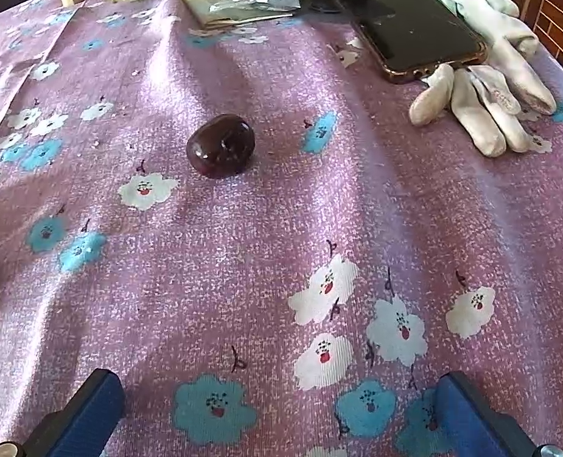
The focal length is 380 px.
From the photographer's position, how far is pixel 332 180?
151mm

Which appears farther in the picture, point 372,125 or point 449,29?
point 449,29

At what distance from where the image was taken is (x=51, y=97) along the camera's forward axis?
0.22m

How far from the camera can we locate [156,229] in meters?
0.15

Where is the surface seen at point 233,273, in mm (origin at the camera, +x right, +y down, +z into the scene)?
(-17, 16, 133)

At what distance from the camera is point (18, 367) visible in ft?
0.35

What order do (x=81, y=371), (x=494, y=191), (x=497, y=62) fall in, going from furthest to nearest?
1. (x=497, y=62)
2. (x=494, y=191)
3. (x=81, y=371)

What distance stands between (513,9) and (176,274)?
0.31 metres

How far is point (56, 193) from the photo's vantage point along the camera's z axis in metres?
0.16

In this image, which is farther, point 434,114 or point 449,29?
point 449,29

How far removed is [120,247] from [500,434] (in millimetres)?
144

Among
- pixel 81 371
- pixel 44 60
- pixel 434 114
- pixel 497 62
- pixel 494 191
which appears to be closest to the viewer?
pixel 81 371

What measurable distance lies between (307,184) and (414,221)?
0.05 metres

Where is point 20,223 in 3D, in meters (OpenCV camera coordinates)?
(-0.129, -0.006, 0.152)

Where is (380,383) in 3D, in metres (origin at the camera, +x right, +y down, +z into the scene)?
(0.029, 0.044, 0.099)

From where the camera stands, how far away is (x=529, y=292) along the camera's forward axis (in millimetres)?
124

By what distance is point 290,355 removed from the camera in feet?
0.37

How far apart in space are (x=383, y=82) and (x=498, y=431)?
20.6 cm

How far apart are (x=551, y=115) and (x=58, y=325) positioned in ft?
0.95

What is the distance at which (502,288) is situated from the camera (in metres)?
0.12

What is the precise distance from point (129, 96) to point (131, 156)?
64mm

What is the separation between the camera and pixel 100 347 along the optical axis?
114mm

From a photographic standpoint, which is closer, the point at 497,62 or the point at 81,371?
the point at 81,371
